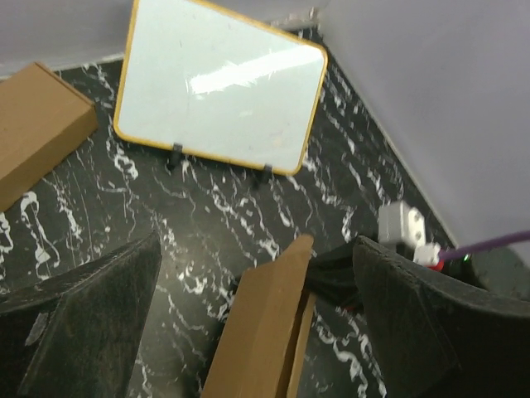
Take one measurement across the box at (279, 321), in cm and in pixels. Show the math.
Real span ≈ 10.2 cm
Opposite edges: (230, 311), (309, 328)
Span in pixels = √((309 - 230)² + (328 - 311)²) = 81 px
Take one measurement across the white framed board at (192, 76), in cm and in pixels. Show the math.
Real span ≈ 29.9 cm
Opposite edges: (123, 61), (316, 104)
Span in pixels = √((316 - 123)² + (104 - 61)²) = 198 px
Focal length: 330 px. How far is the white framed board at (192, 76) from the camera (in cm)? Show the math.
Depth = focal length · real span / span in pixels = 330 · 29.9 / 198 = 49.8 cm
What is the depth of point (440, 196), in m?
0.723
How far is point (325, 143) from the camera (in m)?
0.649
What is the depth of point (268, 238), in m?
0.526
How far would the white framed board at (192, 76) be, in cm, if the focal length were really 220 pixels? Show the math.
Depth = focal length · real span / span in pixels = 220 · 29.9 / 198 = 33.2 cm
